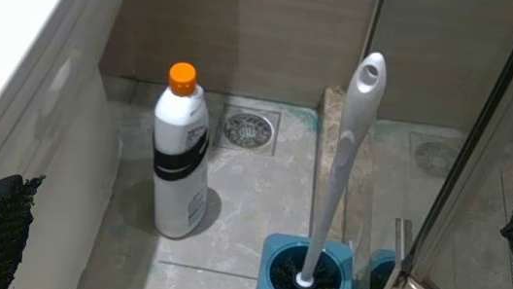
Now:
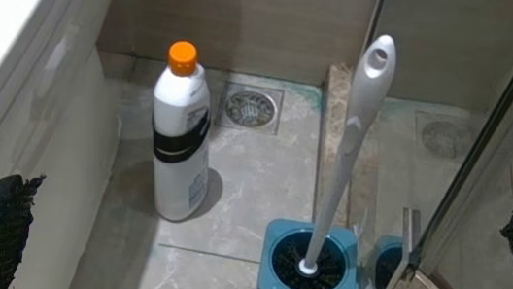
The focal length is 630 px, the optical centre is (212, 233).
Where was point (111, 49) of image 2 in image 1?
[112, 72]
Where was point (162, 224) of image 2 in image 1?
[162, 241]
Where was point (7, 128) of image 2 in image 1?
[15, 141]
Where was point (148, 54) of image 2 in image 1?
[148, 77]
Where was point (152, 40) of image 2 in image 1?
[152, 64]
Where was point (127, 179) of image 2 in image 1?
[128, 198]
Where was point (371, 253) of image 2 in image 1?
[366, 267]
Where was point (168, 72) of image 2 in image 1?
[168, 92]
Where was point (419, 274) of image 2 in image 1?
[411, 281]
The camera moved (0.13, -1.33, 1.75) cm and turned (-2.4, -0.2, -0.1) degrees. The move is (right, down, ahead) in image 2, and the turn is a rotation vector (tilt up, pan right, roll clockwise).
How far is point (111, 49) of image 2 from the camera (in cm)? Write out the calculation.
Same point in image 1: (112, 72)
Lens distortion: small
With the camera's turn undone = (112, 72) rotated by (2.4, 0.2, 0.1) degrees = (113, 43)
Parallax in y = 43 - 49 = -6 px, too small to triangulate
Depth ≈ 104.3 cm
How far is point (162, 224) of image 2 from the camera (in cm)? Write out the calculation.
Same point in image 1: (162, 241)
Lens distortion: small
With the camera's turn undone = (162, 241) rotated by (2.4, 0.2, 0.1) degrees = (164, 215)
Parallax in y = 215 - 224 = -9 px, too small to triangulate
Depth ≈ 86.9 cm
